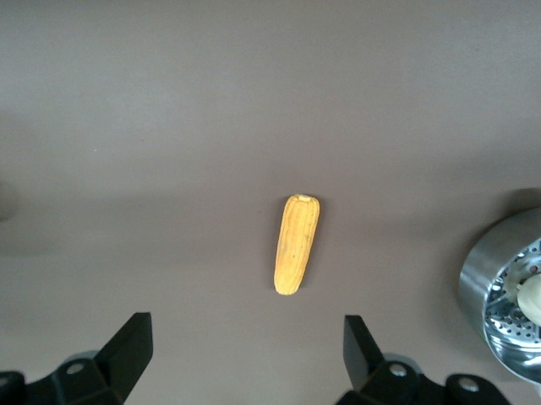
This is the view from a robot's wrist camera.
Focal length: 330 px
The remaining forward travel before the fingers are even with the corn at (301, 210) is 29.2 cm.
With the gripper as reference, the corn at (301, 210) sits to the right.
